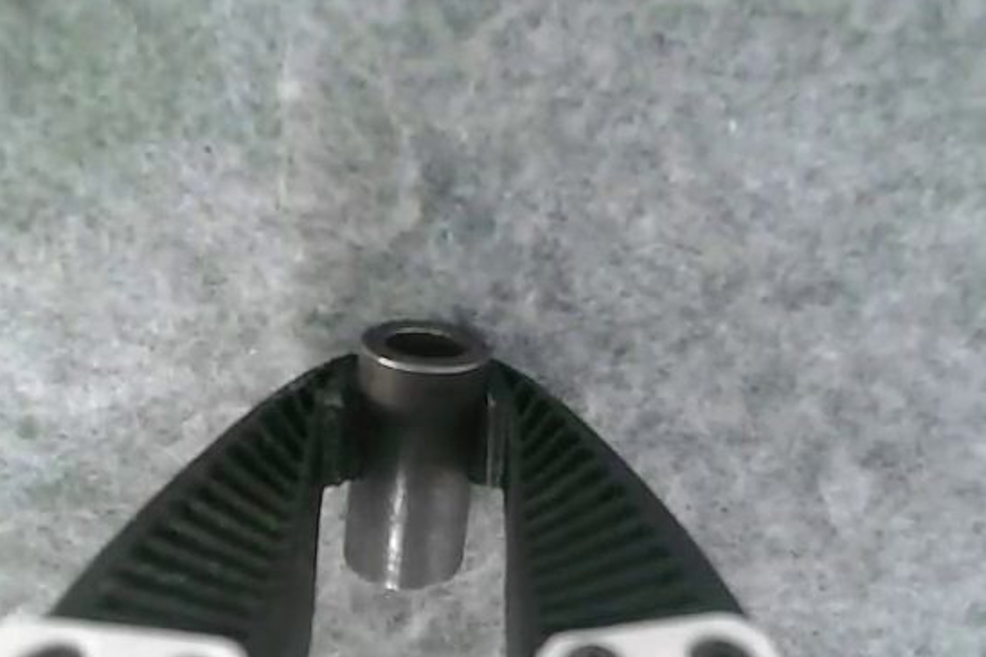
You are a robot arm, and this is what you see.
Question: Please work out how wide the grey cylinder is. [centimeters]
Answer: A gripper closing on the grey cylinder needs an opening of about 1.5 centimetres.

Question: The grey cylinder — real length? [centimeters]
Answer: Lengthwise, the grey cylinder comes in at around 3.7 centimetres.

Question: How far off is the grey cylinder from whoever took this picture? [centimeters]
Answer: Looking through the camera, the grey cylinder is about 10.6 centimetres away.

